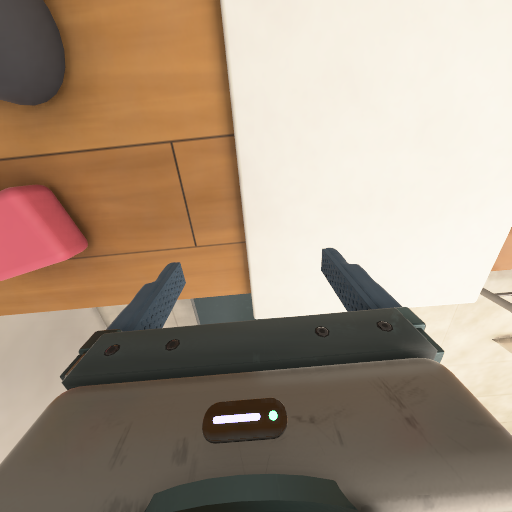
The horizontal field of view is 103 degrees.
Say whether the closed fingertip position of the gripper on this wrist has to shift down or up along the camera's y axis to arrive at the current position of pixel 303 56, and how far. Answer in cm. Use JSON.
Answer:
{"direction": "up", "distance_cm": 19.8}

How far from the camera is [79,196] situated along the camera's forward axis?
0.26 m

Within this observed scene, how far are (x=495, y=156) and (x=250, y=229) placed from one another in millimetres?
296

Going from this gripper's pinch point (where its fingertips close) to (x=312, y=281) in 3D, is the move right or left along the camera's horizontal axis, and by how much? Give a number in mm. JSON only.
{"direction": "right", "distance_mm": 87}

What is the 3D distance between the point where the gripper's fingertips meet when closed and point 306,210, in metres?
0.13

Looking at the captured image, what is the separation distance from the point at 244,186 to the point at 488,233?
1.097ft

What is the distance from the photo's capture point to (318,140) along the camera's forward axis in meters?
0.22

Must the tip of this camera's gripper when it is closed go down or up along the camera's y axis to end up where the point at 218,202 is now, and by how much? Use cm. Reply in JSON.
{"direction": "up", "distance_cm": 7.8}

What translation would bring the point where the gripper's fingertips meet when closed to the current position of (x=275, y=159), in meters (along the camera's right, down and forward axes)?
(0.025, -0.118, 0.067)

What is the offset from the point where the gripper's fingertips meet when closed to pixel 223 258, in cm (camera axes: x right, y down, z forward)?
(-4.5, -0.4, 13.6)

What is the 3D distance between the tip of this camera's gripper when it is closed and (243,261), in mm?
139

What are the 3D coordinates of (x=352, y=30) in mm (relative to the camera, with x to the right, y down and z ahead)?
(89, -207, 187)

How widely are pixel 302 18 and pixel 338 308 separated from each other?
1.120 ft

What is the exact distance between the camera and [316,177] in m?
0.24

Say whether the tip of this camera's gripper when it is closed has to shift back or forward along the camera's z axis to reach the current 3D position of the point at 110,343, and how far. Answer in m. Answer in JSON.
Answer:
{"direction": "back", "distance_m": 0.092}

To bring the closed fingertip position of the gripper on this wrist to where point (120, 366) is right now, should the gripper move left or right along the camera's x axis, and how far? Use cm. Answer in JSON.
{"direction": "left", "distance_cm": 3.9}

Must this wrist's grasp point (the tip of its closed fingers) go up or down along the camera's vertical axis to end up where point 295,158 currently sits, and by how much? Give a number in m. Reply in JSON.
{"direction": "up", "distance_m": 0.119}

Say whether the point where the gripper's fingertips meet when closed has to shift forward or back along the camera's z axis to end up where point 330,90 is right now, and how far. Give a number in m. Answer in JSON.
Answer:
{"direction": "forward", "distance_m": 0.042}

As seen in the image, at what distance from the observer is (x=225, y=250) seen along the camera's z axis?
11.57 inches

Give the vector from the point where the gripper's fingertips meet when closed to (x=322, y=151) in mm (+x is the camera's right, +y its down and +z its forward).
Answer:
(78, -126, 65)
